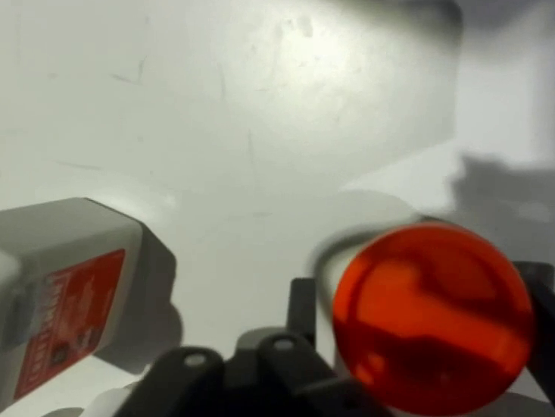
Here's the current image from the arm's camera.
Q1. Is the red lid's width under 8.5 cm? (yes/no)
A1. yes

Q2. what depth is the white bottle at
Use a full sentence.
A2. From where the picture was taken, the white bottle is about 15.8 cm away.

Q3. From the white bottle @ (32, 290), how far is the red lid @ (435, 322)? Use a full sentence.
A3. The 3D distance between the white bottle and the red lid comes to 11.3 cm.

